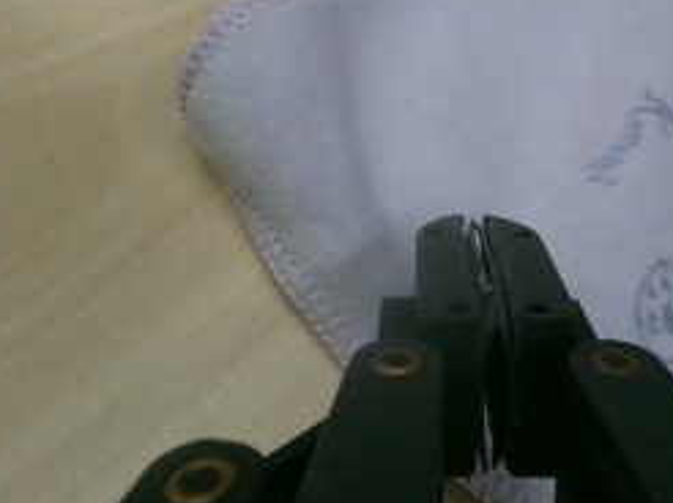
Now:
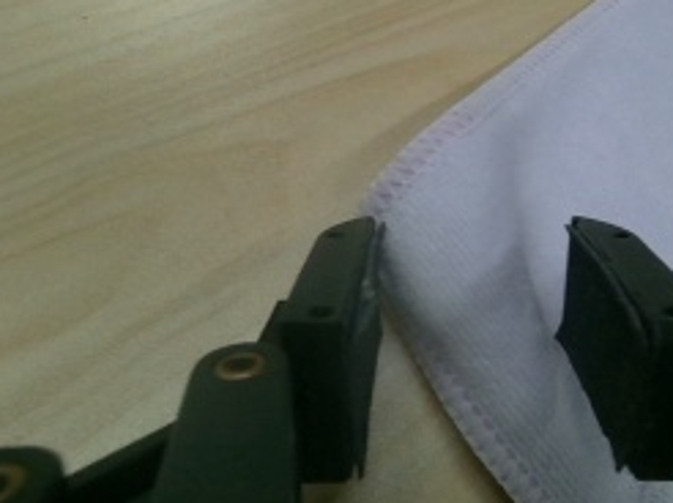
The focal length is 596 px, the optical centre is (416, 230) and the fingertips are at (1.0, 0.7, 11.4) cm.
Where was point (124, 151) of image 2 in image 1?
out of view
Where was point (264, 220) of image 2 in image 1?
[90, 165]
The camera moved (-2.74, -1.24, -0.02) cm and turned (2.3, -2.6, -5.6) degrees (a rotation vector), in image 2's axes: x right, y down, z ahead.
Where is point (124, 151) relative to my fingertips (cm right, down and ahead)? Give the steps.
Match in image 1: out of view, so can't triangulate
Estimated depth ≈ 12.4 cm
Right of the camera = (x − centre x) × depth ÷ focal length = (124 − 416) × 12.4 ÷ 596 = -6.1 cm
Down from the camera = (y − centre y) × depth ÷ focal length = (151 − 230) × 12.4 ÷ 596 = -1.6 cm
Offset = (right, down, depth) − fingertips = (-6.1, -1.6, 12.4) − (1.0, 0.7, 11.4) = (-7.1, -2.3, 1.0) cm
Between the fingers? no
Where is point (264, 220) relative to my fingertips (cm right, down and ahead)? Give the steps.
Match in image 1: (90, 165)
Lens distortion: small
With the camera's turn undone = (90, 165) rotated by (-2.3, 2.6, 5.6) degrees = (132, 161)
Disparity in x = 132 − 264 = -132 px
Pixels from centre = 132 − 416 = -284 px
Depth = (focal length × move right − pixels from centre × move ahead) ÷ disparity = (596 × (-2.74) − (-284) × (-0.02)) ÷ (-132) = (-1633.04 − 5.68) ÷ (-132) = -1638.72 ÷ (-132) = 12.4 cm
Right of the camera = (x − centre x) × depth ÷ focal length = (264 − 416) × 12.4 ÷ 596 = -3.2 cm
Down from the camera = (y − centre y) × depth ÷ focal length = (220 − 230) × 12.4 ÷ 596 = -0.2 cm
Offset = (right, down, depth) − fingertips = (-3.2, -0.2, 12.4) − (1.0, 0.7, 11.4) = (-4.2, -0.9, 1.0) cm
Between the fingers? maybe
